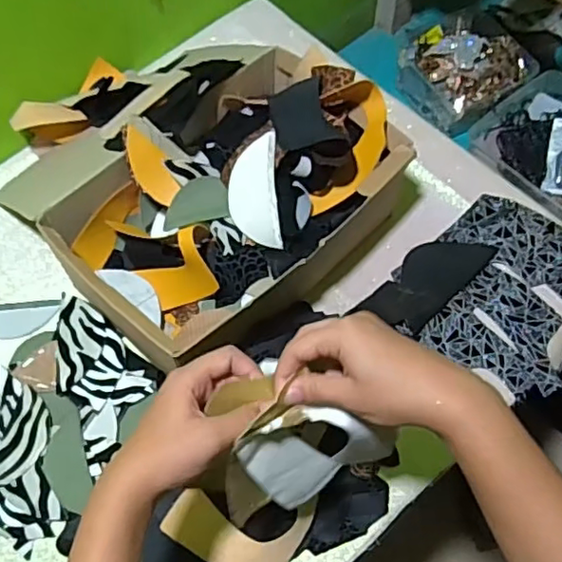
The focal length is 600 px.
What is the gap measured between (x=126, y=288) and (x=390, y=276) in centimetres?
27.9

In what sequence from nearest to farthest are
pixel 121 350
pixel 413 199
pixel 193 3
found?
pixel 121 350 → pixel 413 199 → pixel 193 3

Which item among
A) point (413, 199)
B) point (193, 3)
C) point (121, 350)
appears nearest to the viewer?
point (121, 350)

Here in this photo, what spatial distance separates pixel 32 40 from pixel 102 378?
36.8cm

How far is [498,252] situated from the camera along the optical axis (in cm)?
65.9

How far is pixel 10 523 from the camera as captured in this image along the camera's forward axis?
0.521 meters

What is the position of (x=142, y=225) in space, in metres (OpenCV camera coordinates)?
(-0.149, -0.053, 0.658)

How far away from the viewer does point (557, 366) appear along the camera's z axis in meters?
0.618

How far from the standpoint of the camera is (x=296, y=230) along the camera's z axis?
1.986ft

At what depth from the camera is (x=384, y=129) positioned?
1.988ft

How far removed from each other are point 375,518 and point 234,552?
0.442ft

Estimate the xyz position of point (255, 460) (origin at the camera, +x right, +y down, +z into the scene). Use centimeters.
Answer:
(-1.8, 12.6, 39.4)

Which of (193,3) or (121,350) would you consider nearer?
(121,350)

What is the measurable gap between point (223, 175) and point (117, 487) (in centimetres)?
35.5

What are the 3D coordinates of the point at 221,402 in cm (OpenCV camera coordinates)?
(-3.9, 8.2, 38.4)

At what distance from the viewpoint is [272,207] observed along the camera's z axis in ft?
1.925

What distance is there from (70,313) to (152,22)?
381 mm

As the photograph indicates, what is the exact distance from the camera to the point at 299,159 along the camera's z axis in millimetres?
583

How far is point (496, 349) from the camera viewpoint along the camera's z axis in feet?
1.991

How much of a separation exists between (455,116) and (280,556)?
0.653 m

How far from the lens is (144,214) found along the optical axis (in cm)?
65.6
